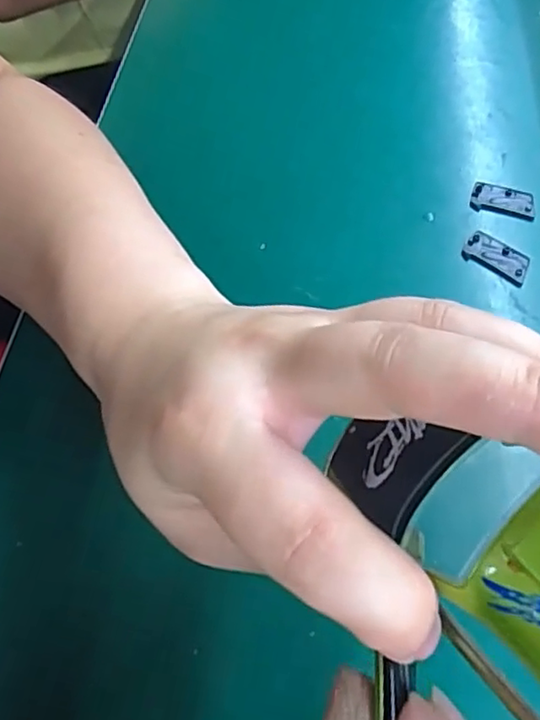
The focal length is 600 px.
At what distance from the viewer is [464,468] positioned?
0.144m

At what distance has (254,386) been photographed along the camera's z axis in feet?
0.452

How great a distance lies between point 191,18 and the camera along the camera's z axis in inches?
20.61

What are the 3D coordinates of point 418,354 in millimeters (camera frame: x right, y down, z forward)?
(28, -2, 111)

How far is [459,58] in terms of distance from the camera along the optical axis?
1.181ft

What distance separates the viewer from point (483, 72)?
35.7 cm

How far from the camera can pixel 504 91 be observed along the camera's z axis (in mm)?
345

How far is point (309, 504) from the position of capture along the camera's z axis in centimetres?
11.9

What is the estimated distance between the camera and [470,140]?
0.335 meters

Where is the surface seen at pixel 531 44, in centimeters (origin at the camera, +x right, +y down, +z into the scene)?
(17.6, -21.1, 36.2)

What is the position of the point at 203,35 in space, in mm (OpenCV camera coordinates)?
(-61, -303, 525)

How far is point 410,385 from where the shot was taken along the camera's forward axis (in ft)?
0.364
